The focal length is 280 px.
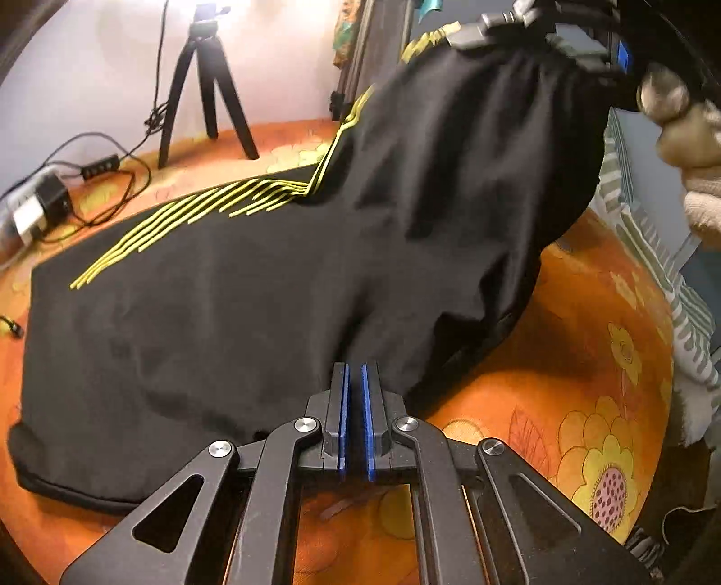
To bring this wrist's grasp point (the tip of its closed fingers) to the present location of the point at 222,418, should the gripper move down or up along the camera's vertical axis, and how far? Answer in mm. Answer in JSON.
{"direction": "down", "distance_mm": 23}

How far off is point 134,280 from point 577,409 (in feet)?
1.068

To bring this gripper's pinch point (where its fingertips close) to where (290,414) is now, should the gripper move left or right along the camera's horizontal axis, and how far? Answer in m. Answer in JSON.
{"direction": "left", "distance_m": 0.029}

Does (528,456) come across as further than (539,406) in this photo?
No

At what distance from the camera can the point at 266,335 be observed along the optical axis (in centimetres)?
14.1

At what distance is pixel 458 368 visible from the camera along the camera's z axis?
5.67 inches

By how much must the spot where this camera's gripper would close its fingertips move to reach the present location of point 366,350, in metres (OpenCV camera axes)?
(0.007, -0.006, 0.013)

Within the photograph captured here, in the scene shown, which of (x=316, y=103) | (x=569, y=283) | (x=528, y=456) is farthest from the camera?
(x=316, y=103)

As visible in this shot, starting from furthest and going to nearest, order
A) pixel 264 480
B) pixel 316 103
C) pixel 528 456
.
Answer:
pixel 316 103
pixel 528 456
pixel 264 480

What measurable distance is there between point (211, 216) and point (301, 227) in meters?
0.076

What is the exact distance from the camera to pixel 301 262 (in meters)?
0.176

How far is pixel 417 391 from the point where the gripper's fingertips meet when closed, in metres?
0.035

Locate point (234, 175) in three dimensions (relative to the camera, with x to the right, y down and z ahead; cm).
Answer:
(-12.2, -12.4, 24.5)

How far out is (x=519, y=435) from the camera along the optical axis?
0.123 metres

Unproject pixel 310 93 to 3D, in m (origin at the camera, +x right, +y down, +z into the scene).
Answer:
(-0.068, -0.323, 0.349)

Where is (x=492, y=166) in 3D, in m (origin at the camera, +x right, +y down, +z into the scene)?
(0.074, -0.069, 0.121)

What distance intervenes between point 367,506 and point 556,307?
0.218 metres

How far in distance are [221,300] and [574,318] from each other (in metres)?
0.284

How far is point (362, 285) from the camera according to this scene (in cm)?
16.9

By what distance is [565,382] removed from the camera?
0.149 m

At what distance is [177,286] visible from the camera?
5.88 inches

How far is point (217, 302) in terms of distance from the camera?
0.484 feet

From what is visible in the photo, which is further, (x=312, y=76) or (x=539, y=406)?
(x=312, y=76)

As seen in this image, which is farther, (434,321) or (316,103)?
(316,103)

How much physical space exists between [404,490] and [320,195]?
0.218 metres

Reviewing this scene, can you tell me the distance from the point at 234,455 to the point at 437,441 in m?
0.057

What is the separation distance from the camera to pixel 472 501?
0.180ft
